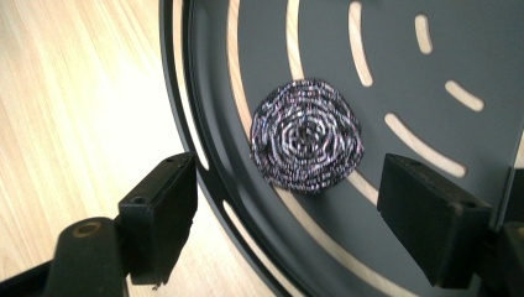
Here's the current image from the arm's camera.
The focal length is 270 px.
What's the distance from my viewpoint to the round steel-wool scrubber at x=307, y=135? 13.0 centimetres
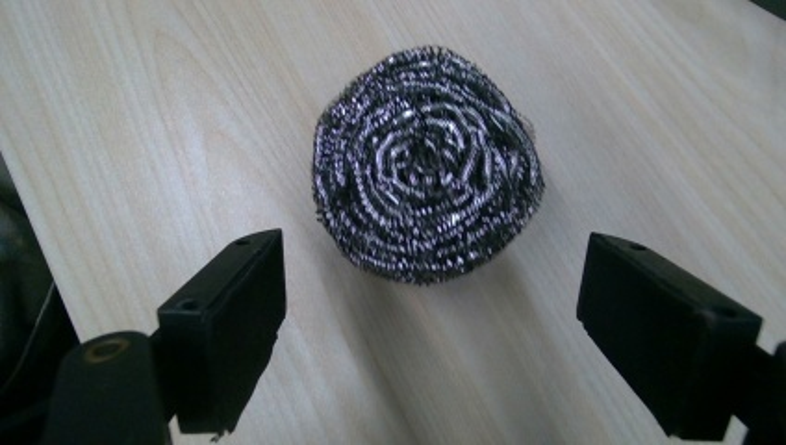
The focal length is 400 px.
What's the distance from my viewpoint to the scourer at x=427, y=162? 9.4 centimetres
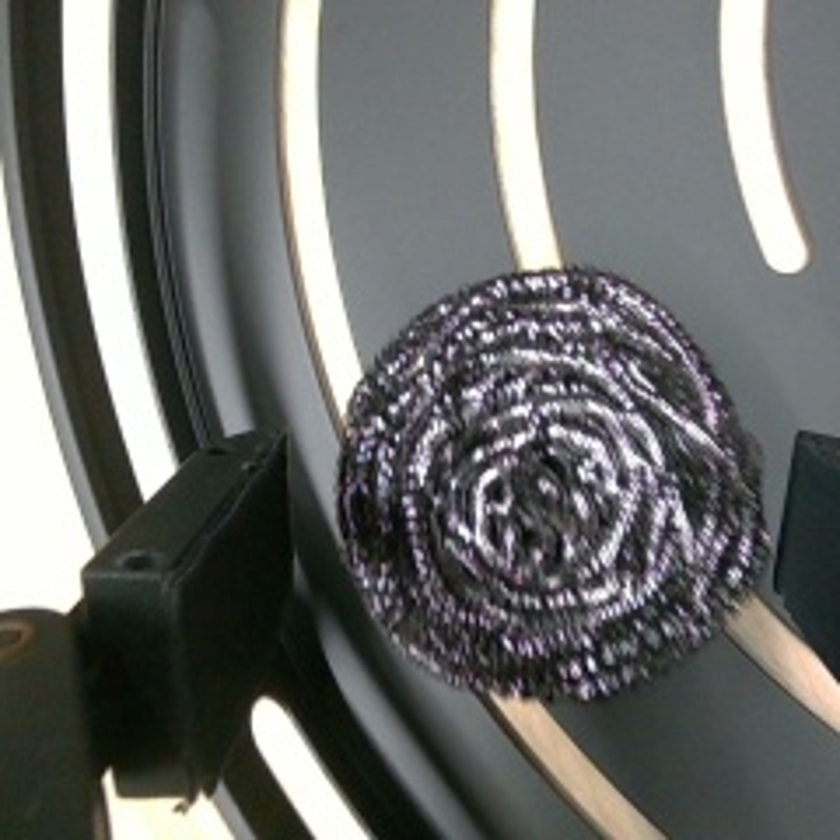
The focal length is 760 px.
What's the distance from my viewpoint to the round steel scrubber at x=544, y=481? 9.4 centimetres
